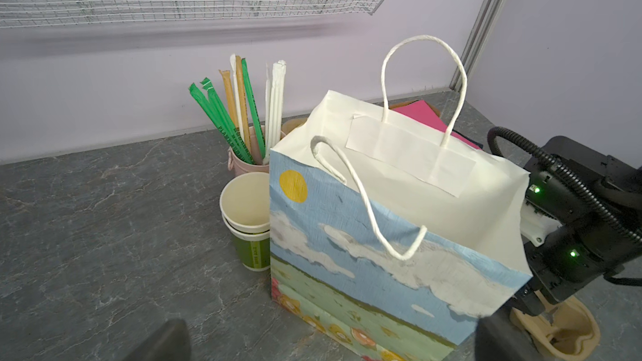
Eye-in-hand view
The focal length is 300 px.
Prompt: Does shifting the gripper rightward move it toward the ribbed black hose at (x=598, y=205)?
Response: Yep

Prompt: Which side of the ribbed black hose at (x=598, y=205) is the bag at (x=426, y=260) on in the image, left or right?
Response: left

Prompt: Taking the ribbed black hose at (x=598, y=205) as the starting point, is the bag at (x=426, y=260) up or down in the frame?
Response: down

